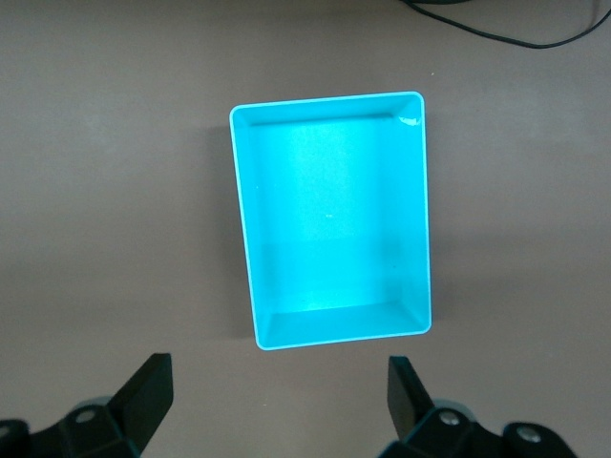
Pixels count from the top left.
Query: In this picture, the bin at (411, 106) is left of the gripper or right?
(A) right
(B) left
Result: (A) right
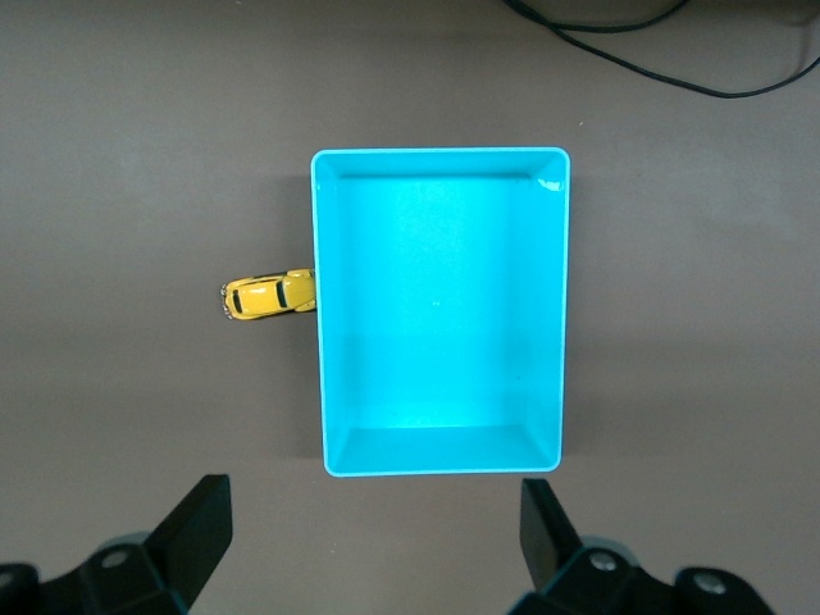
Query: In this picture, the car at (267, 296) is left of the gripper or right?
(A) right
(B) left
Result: (B) left
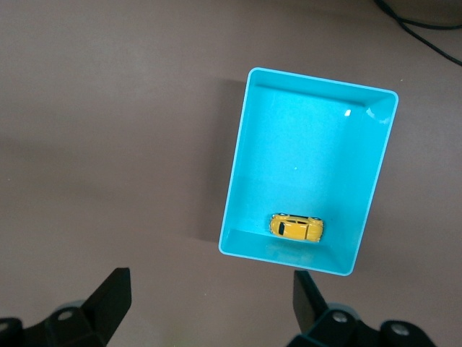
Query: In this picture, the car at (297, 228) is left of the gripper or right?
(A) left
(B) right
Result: (B) right
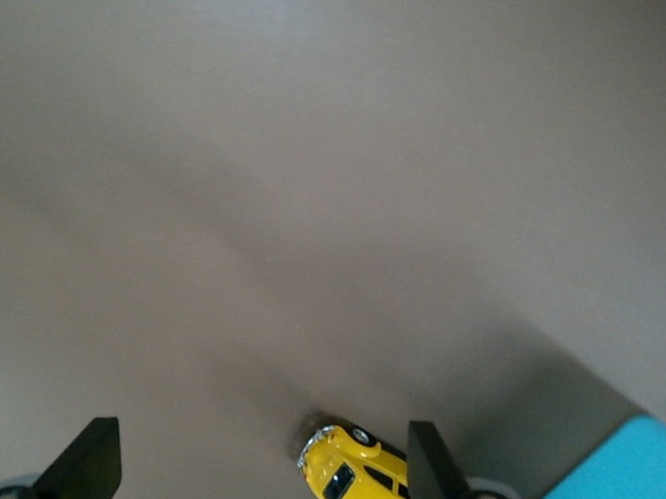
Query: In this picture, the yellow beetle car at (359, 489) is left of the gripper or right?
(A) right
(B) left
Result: (A) right
